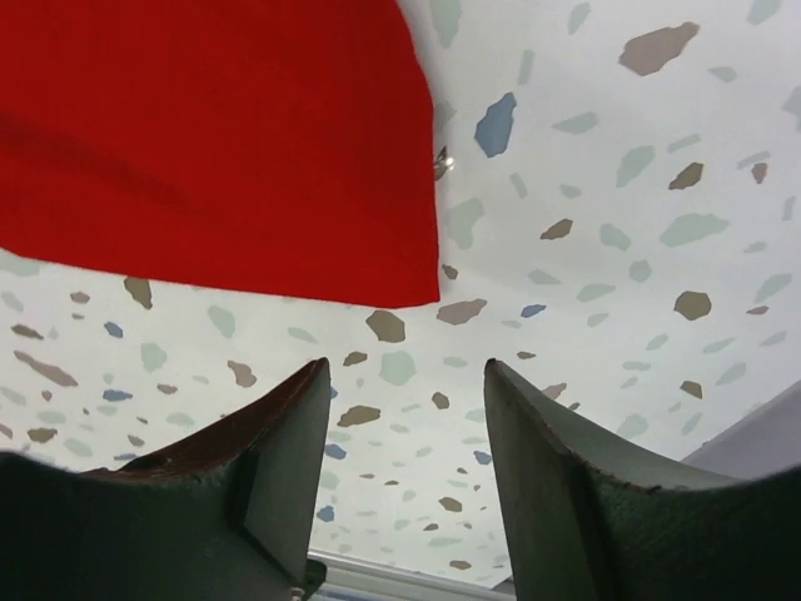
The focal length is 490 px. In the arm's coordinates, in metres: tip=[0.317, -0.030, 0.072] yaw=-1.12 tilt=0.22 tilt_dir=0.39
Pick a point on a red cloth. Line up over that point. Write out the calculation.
Red cloth: pixel (234, 144)
Where the gripper would land: (405, 255)
Error right in the image ~ -0.059 m
Error up in the image ~ 0.045 m
Image right, in the arm's axes = (cos(yaw), sin(yaw)) = (cos(-1.12), sin(-1.12)) = (0.436, -0.900)
Image up, in the arm's axes = (-sin(yaw), cos(yaw)) = (0.900, 0.436)
Move = error right * image right + error up * image up = -0.059 * (0.436, -0.900) + 0.045 * (0.900, 0.436) = (0.015, 0.073) m
Goal = tip + move = (0.317, -0.030) + (0.015, 0.073) = (0.332, 0.043) m
Length of the move = sqrt(0.015**2 + 0.073**2) = 0.075 m
Lined up already (within 0.02 m)? 0.075 >= 0.02, so no
